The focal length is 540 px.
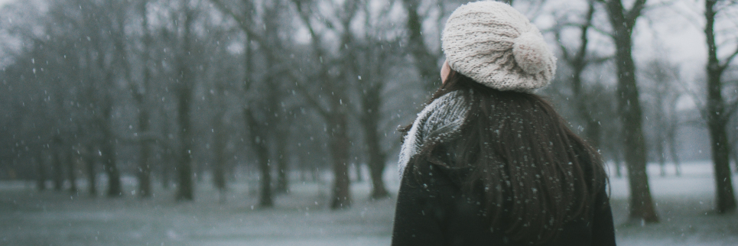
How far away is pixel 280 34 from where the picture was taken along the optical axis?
56.9ft

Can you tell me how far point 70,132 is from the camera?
19.5m

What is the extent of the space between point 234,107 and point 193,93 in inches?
81.0

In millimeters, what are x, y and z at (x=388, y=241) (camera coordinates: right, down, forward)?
(411, 2405, 10931)

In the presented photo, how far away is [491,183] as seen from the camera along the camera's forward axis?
132 centimetres

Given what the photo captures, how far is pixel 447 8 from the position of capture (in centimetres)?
1489

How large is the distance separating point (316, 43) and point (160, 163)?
15835 millimetres

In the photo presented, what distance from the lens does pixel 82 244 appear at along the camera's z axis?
11665 mm

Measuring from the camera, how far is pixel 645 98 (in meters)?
30.2

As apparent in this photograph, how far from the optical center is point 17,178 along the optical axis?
106ft

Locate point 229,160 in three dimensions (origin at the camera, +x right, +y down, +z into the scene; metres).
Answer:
(-9.83, 2.68, 38.93)

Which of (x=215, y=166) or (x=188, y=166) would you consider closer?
(x=188, y=166)

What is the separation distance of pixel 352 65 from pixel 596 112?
7614mm

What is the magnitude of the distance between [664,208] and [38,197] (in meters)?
27.7

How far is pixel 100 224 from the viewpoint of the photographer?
15.8 meters

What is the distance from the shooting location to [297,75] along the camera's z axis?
1680cm

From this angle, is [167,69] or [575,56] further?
[167,69]

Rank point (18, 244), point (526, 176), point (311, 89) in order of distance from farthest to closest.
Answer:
point (311, 89)
point (18, 244)
point (526, 176)

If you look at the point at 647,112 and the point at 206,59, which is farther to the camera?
the point at 647,112

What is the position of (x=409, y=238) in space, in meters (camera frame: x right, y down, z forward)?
(0.10, 0.29, 1.34)

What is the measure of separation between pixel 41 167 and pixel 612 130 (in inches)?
1219

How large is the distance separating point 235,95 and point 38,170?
55.9 ft

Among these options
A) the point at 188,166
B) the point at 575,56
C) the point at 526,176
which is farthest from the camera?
the point at 188,166
